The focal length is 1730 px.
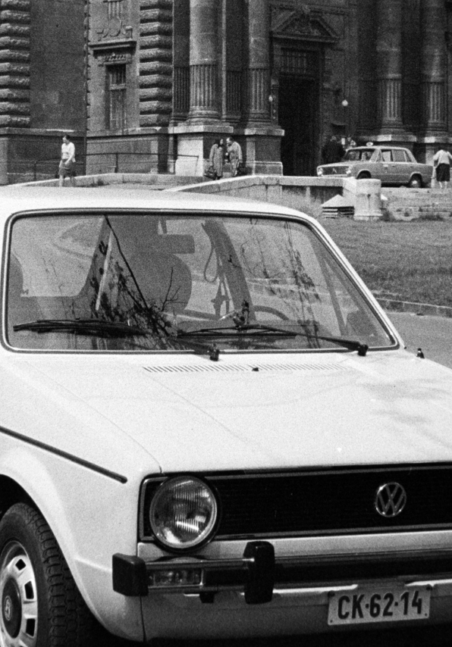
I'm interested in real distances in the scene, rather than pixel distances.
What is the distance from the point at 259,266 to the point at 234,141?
42215 millimetres

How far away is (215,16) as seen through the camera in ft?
162

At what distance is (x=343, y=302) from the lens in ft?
24.0

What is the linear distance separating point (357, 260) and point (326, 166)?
21940 millimetres

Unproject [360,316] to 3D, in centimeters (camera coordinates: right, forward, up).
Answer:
(57, 732, 3)

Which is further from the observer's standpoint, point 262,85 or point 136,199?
point 262,85

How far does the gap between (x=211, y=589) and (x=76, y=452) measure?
672 mm

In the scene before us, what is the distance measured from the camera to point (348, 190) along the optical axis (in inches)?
1669

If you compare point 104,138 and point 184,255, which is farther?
point 104,138

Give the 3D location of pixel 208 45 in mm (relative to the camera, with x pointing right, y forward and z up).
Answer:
(-507, 48838, 7904)

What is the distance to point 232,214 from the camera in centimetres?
739

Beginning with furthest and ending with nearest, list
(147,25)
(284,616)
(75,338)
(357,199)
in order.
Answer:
(147,25)
(357,199)
(75,338)
(284,616)

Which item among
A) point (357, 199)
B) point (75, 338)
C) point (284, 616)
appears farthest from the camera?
point (357, 199)

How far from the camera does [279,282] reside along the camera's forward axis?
7417 millimetres

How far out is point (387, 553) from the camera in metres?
5.67

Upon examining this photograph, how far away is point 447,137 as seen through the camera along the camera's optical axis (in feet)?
180

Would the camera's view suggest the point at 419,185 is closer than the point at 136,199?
No

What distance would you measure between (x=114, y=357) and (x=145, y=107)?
42.9m

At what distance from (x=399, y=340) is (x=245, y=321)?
2.30ft

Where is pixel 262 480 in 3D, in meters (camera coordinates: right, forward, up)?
(0.12, 5.57, -0.50)

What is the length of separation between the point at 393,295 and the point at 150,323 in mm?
15460

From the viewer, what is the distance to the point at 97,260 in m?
6.95

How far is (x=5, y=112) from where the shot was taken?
4981 centimetres
